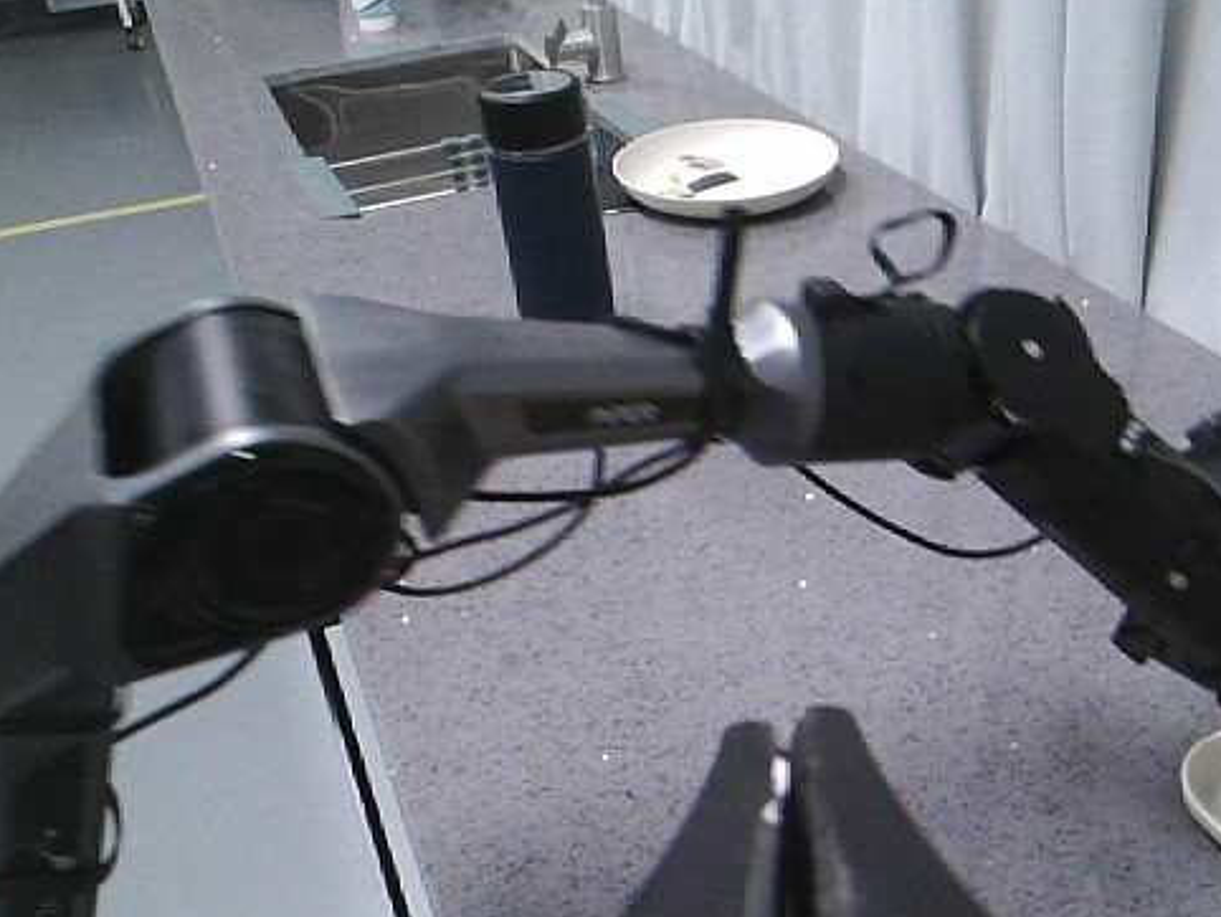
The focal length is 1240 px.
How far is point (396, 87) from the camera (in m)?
1.61
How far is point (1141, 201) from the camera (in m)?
0.96
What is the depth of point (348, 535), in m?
0.34
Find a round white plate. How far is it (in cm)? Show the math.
Pixel: (710, 168)
Edges: (614, 169), (832, 169)
Size in the image = 832 - 614 = 218 px
Physical size: about 21.5 cm
Distance from the camera = focal length * physical size / size in the image = 1240 * 21.5 / 218 = 122.3 cm
